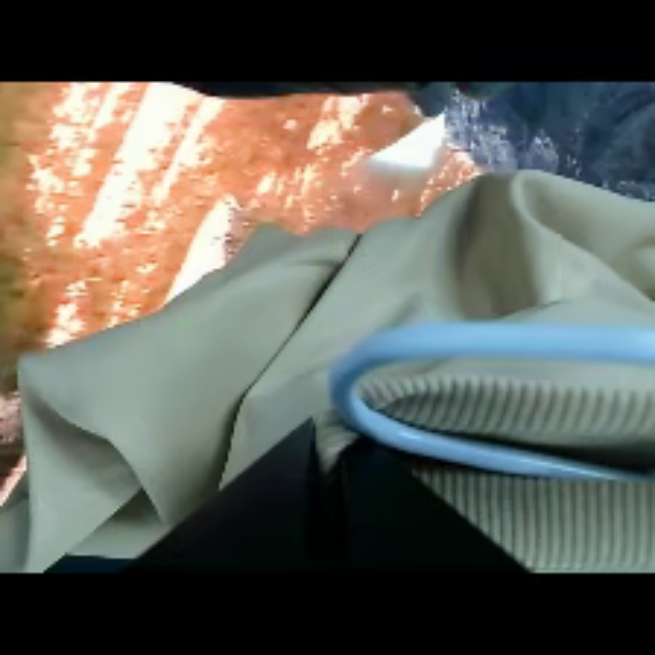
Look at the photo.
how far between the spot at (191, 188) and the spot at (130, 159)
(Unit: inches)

~1.4 in

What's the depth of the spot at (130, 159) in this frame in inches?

~15.1 in

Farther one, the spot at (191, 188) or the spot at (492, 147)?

the spot at (492, 147)

